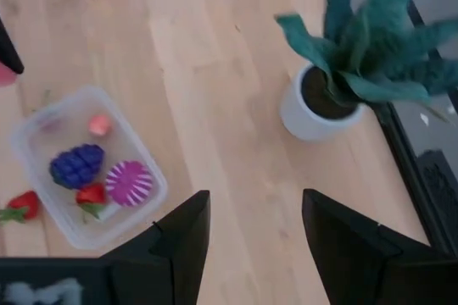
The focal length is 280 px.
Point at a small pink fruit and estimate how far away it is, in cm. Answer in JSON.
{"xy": [101, 122], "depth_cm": 34.8}
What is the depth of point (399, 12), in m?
0.255
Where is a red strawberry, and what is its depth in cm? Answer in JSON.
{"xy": [21, 208], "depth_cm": 30.9}
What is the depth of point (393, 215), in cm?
38.9
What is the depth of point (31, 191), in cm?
34.0
